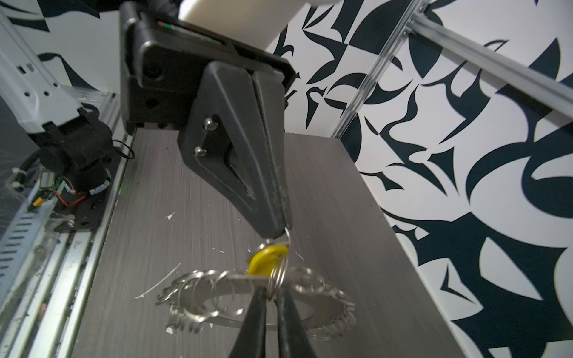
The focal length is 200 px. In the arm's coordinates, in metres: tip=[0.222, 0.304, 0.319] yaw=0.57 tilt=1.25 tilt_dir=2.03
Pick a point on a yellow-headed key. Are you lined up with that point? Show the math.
Yellow-headed key: at (266, 259)
Where the gripper would land, going straight down: below the picture
Offset right in the picture: about -0.002 m
Offset up in the picture: about 0.017 m
Picture right, in the arm's axes = (cos(yaw), sin(yaw)) = (cos(0.57), sin(0.57)) = (0.842, 0.540)
Picture up, in the arm's axes = (-sin(yaw), cos(yaw)) = (-0.540, 0.842)
Move = offset right * picture right + offset up * picture up = -0.002 * (0.842, 0.540) + 0.017 * (-0.540, 0.842) = (-0.011, 0.013) m
Goal = tip + move = (0.222, 0.304) + (-0.011, 0.013) = (0.211, 0.317) m
Distance to move = sqrt((-0.011)^2 + 0.013^2) = 0.017 m
Lined up (within 0.02 m)? 0.017 < 0.02, so yes
